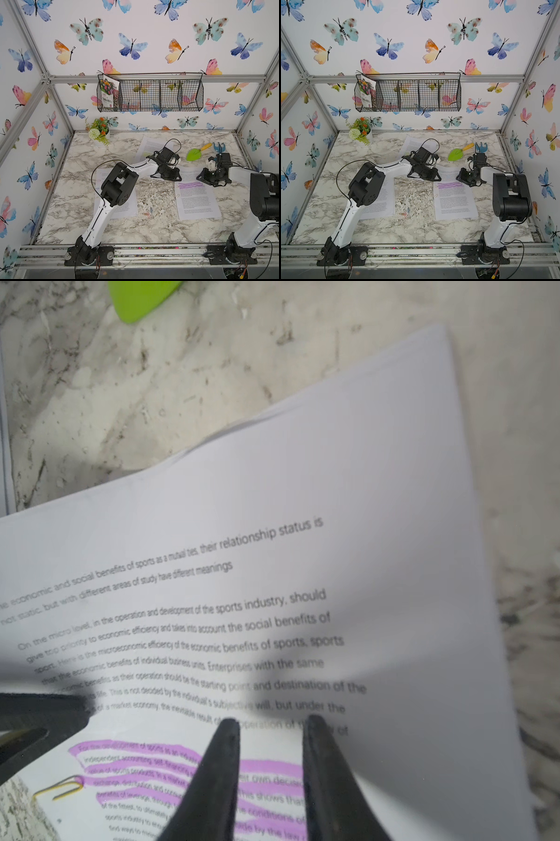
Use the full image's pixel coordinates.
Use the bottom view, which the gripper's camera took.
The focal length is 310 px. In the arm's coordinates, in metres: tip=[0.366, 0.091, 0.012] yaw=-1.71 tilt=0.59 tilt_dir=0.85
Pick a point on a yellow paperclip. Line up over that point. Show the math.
Yellow paperclip: pixel (59, 785)
Going straight down, the gripper lands at: (274, 724)
Offset right in the picture ≈ -0.142 m
Offset up in the picture ≈ -0.088 m
Picture right, in the arm's axes = (cos(yaw), sin(yaw)) = (cos(-1.71), sin(-1.71)) = (-0.139, -0.990)
Picture up, in the arm's axes = (-sin(yaw), cos(yaw)) = (0.990, -0.139)
Move = offset right × picture right + offset up × picture up = -0.142 × (-0.139, -0.990) + (-0.088) × (0.990, -0.139) = (-0.067, 0.153) m
Target = tip + move = (0.366, 0.091) + (-0.067, 0.153) = (0.299, 0.244) m
Length of the move = √((-0.067)² + 0.153²) = 0.167 m
Lined up already (within 0.02 m)? 0.167 ≥ 0.02, so no
